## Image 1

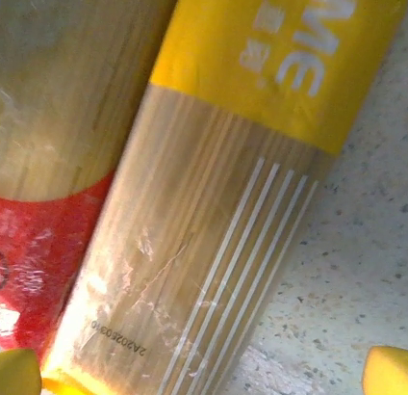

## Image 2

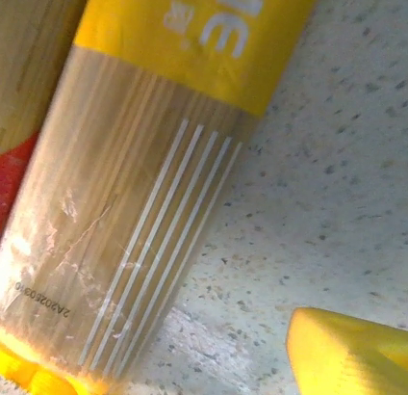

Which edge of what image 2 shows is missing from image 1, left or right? Right
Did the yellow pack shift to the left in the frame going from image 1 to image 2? Yes
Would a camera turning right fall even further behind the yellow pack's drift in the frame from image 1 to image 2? Yes
